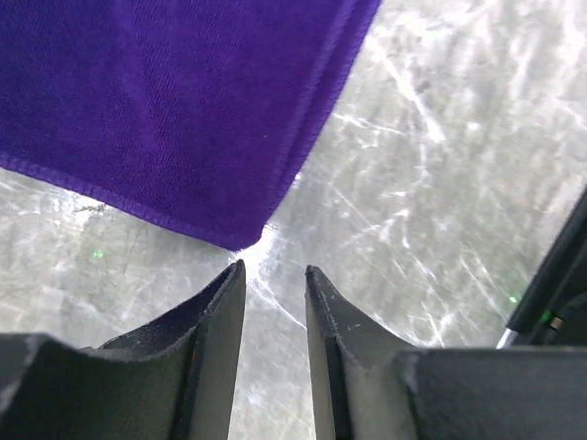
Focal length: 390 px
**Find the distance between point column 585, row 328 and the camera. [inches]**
Roughly 9.7 in from the viewpoint.

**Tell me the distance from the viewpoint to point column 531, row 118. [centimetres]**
It's 23.6 cm away.

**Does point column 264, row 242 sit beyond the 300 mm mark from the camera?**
no

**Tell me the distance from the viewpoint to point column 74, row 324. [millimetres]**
Roughly 193 mm.

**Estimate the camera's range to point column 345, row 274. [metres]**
That's 0.227 m.

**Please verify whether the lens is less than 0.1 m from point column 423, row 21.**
no

